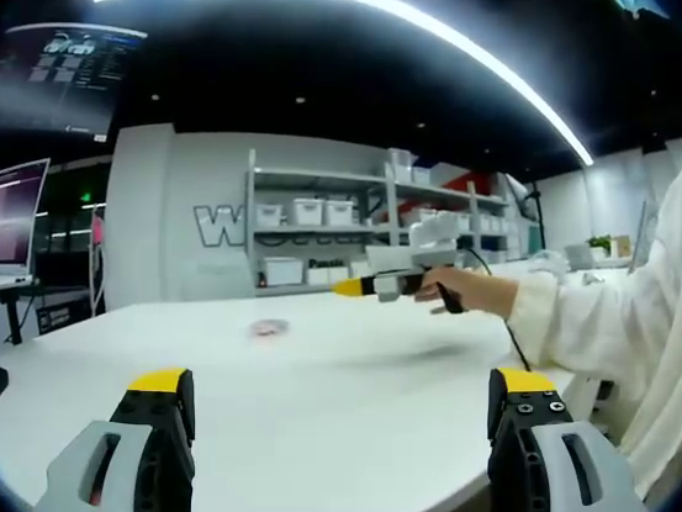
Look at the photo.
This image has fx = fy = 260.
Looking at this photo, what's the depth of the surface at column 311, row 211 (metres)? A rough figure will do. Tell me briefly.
Around 2.5 m.
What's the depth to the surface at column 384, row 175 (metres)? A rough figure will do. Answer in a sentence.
The depth is 3.2 m.
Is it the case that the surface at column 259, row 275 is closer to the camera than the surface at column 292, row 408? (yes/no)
no
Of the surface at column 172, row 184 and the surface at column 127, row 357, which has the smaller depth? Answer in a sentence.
I'd say the surface at column 127, row 357.
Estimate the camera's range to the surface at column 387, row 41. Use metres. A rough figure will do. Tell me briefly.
About 1.8 m.
